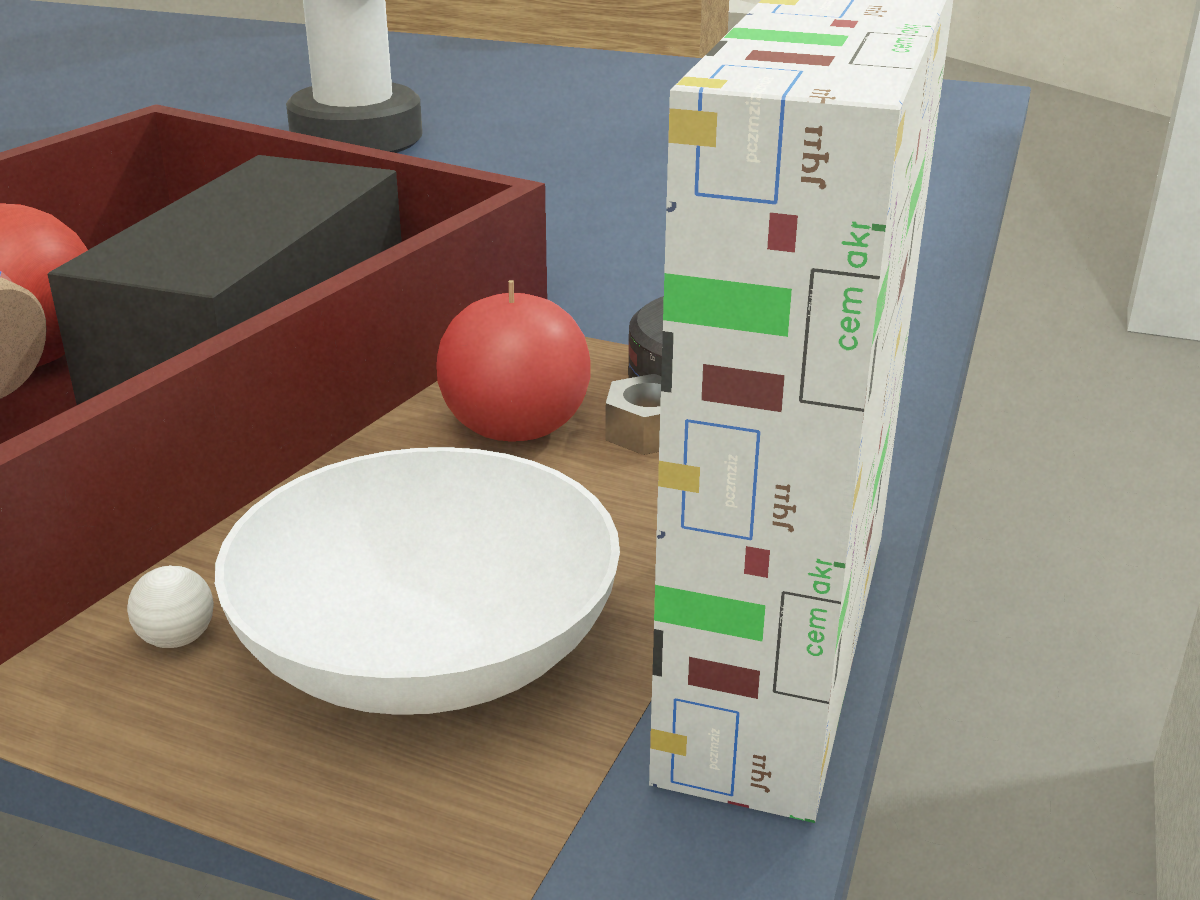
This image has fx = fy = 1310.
(1) Checking: how far is the ball @ (170, 606) from my camera right now (metres)? Number only.
Solution: 0.472
(2) How far back from the lens is the box @ (782, 379) (metres)? Number only.
Solution: 0.342
(3) How do the point at (15, 596) and the point at (959, 531) compare, which is closer to the camera?
Solution: point at (15, 596)
(4) distance from camera to the bowl @ (418, 577) (metres)? Number only.
Solution: 0.521
(5) How far off is the point at (709, 99) from whoever took this picture (metres)? Number only.
Solution: 0.312
